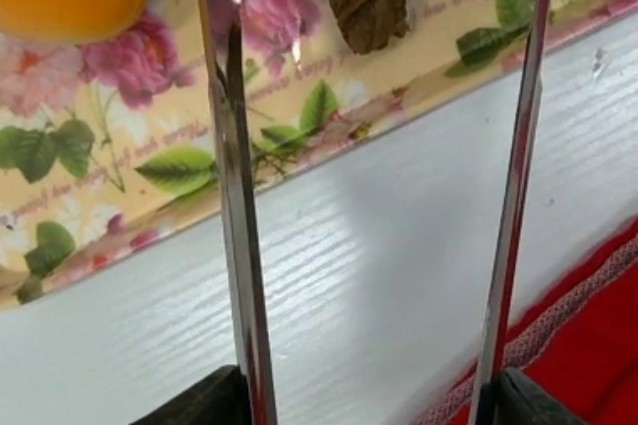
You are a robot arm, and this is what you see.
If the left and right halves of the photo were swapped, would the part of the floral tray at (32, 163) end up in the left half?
no
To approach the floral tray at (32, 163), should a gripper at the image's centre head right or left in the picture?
left
